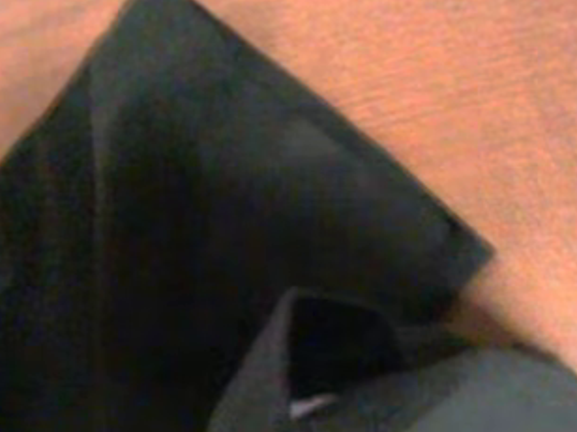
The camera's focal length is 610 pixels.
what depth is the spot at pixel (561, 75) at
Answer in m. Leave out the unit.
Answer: 0.33
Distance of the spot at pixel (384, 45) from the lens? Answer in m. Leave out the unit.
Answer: 0.36
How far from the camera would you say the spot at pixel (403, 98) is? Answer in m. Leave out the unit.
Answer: 0.35
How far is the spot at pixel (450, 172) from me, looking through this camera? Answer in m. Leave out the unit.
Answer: 0.34
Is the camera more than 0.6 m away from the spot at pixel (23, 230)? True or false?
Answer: False.
